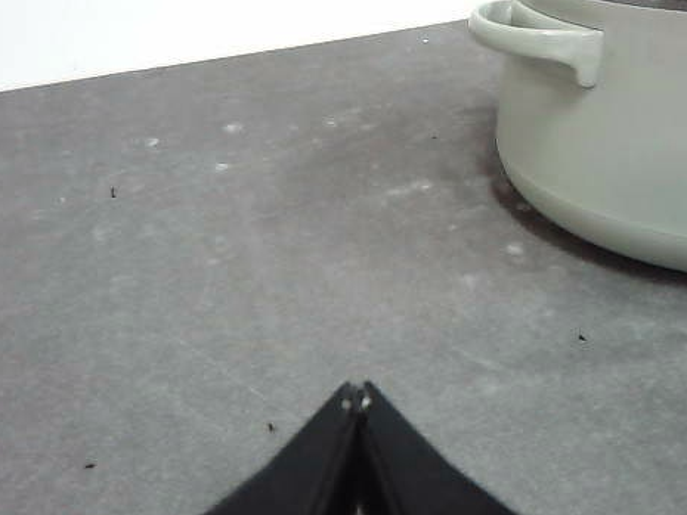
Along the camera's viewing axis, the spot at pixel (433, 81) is 596 mm out.
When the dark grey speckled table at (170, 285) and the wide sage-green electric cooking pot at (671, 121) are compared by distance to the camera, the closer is the wide sage-green electric cooking pot.
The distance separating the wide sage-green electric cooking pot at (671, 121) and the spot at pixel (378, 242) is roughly 166 mm.
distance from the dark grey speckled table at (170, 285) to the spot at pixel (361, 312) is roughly 109 mm
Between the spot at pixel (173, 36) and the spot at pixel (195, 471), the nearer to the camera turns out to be the spot at pixel (195, 471).
